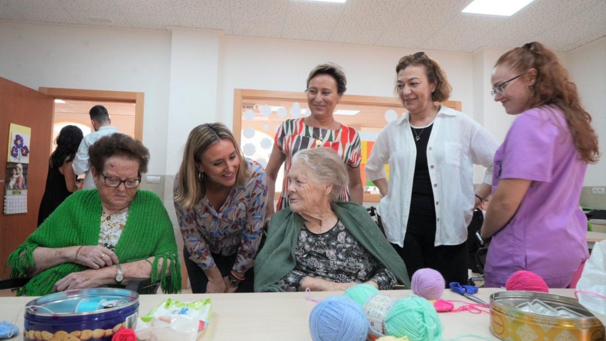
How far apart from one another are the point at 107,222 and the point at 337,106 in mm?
3415

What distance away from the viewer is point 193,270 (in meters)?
1.82

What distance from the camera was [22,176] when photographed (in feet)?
12.2

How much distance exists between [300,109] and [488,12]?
86.7 inches

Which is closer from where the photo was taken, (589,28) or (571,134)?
(571,134)

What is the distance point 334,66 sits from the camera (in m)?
2.05

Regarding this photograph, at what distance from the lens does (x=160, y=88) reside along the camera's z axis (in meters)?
4.20

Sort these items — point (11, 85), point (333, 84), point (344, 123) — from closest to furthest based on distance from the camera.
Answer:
point (333, 84), point (11, 85), point (344, 123)

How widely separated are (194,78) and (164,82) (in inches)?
16.2

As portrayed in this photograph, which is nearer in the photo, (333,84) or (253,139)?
(333,84)

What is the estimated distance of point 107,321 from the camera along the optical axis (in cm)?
74

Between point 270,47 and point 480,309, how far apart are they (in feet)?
12.7

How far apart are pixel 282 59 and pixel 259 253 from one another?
326 cm

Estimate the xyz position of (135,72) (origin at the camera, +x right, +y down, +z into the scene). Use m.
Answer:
(-1.91, -1.12, 4.18)

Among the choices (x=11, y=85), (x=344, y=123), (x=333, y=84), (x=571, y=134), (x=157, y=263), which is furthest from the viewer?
(x=344, y=123)

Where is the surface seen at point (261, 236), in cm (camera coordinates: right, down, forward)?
(-20, 32, 178)

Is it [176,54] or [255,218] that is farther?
[176,54]

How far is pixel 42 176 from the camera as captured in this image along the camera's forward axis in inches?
158

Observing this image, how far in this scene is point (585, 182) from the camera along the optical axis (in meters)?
4.52

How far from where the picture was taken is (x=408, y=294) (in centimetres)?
125

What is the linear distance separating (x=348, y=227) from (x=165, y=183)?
2.93 m

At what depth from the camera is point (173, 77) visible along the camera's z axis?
4.04m

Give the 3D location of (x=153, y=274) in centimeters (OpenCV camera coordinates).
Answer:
(-62, 43, 151)
